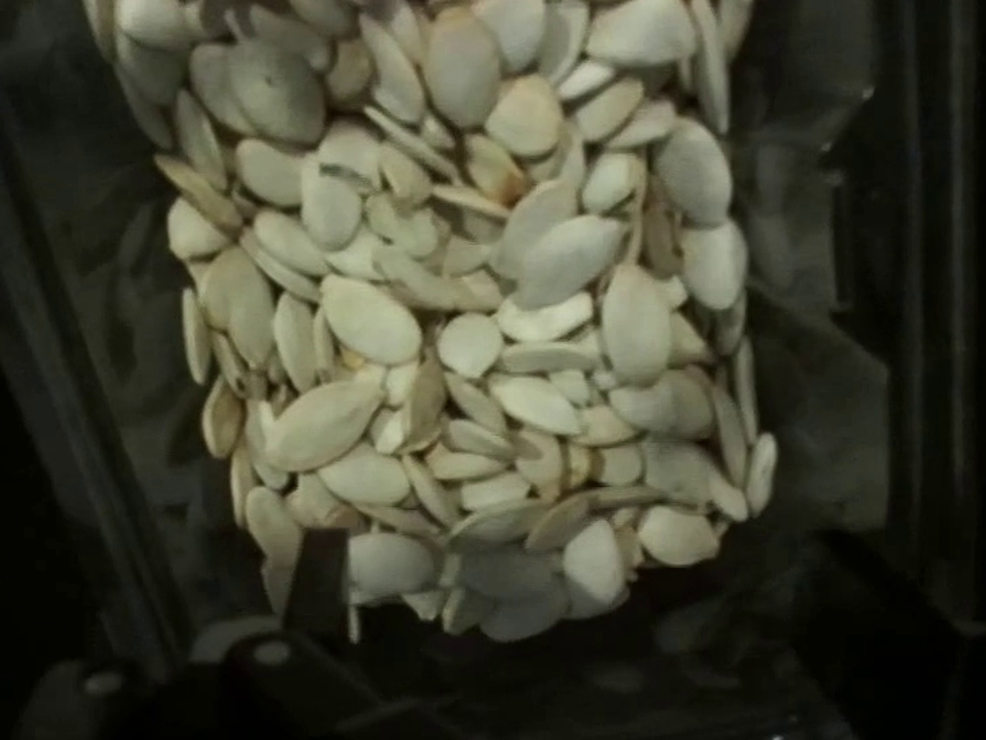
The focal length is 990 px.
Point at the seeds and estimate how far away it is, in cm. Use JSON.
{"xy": [459, 326], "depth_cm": 18.8}
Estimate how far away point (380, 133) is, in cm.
17.7
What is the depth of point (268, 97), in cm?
17.0
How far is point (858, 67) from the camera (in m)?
0.139
